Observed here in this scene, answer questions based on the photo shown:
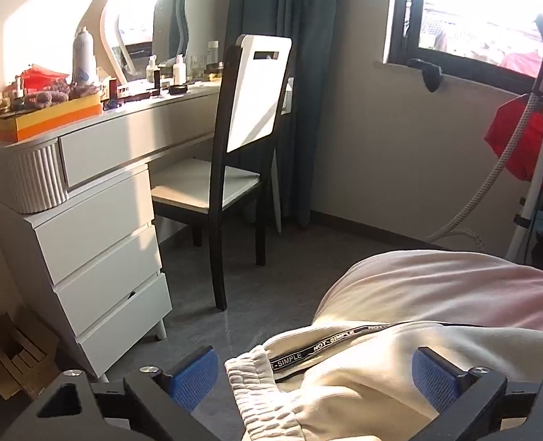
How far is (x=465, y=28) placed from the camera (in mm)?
1245

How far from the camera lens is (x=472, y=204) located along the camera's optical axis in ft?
3.24

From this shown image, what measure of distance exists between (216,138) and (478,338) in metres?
0.89

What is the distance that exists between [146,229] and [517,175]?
1187 millimetres

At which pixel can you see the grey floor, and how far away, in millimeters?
[275, 278], 1496 millimeters

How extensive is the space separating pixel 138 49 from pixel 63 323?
998mm

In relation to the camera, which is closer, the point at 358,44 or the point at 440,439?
the point at 440,439

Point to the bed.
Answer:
(478, 288)

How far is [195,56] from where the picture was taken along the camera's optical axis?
1432 mm

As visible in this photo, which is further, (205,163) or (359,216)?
(359,216)

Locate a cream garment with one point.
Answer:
[407, 377]

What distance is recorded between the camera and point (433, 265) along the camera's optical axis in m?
0.42

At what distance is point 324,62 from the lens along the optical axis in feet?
4.85

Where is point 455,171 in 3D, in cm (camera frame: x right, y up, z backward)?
(79.5, 23.7, -138.7)

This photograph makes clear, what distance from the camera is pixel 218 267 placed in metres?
1.23

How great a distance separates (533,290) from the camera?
0.36 metres

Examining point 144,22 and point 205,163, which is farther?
point 205,163

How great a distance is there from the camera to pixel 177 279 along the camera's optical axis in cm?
148.1

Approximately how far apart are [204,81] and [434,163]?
3.370ft

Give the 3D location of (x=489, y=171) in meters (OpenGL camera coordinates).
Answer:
(0.924, 0.240, -1.303)
